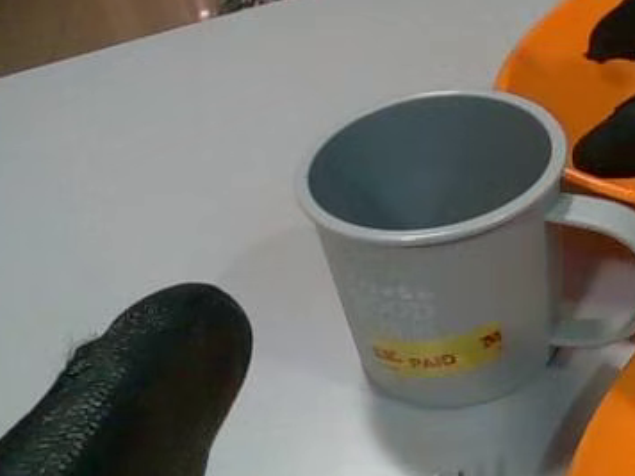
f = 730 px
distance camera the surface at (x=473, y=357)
225 mm, roughly.
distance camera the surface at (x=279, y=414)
259 mm, roughly.
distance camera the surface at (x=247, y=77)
482 mm, roughly.
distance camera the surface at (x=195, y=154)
421 mm, roughly.
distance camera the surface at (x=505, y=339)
223 mm, roughly.
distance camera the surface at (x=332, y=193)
248 mm, roughly.
